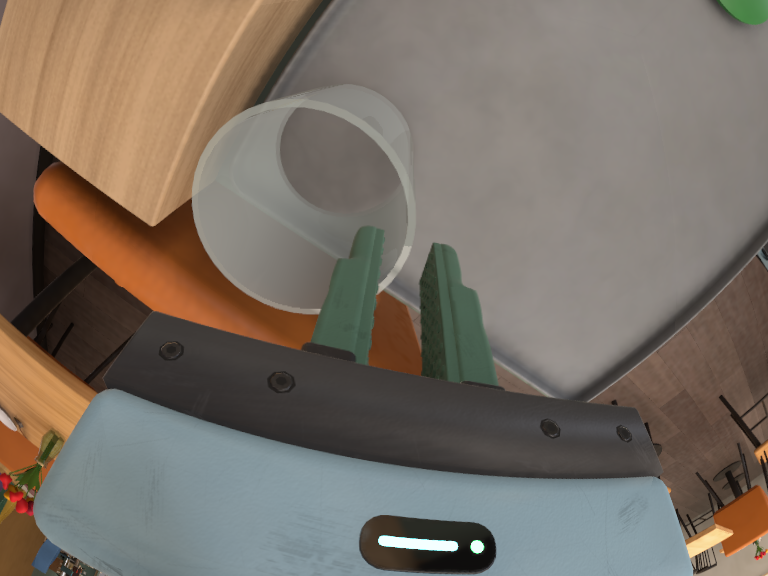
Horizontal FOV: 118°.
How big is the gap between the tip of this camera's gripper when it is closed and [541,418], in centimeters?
9.8

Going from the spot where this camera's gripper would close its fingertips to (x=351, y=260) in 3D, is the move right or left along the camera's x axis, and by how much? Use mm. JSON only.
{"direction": "left", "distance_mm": 18}

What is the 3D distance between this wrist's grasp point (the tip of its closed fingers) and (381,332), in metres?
0.290

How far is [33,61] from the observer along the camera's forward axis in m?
0.129

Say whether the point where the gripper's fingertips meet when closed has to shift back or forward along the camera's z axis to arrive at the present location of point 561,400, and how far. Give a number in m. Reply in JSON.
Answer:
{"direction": "back", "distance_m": 0.082}

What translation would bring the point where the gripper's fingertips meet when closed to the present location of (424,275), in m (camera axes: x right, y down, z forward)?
(0.008, 0.008, -0.007)

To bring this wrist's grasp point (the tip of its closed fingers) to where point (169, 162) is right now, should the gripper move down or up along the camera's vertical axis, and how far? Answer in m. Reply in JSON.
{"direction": "up", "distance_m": 0.056}

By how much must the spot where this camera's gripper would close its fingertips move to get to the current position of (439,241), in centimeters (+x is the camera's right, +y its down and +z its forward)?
(3.5, -2.3, 13.2)

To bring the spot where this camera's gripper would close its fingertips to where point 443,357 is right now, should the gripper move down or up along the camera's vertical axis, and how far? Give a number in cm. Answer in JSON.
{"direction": "down", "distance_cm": 3.1}

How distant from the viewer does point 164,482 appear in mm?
38

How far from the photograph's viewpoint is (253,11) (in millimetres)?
131

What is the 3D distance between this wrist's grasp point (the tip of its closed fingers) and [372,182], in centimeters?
12.7

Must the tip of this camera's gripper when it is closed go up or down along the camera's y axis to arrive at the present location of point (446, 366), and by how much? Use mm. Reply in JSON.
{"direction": "down", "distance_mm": 33}

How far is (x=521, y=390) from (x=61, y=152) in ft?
5.337

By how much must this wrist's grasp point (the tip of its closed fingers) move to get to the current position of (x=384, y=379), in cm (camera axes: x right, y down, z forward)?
(-0.8, 2.9, -8.7)

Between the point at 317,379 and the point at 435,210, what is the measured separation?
0.744 ft

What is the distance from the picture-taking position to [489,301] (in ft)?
1.025

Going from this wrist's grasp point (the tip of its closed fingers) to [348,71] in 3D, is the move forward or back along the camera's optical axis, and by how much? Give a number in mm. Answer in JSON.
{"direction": "forward", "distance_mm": 66}

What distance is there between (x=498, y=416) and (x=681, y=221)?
0.318 meters

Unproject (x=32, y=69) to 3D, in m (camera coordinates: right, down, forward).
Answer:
(-0.228, -0.142, 0.132)
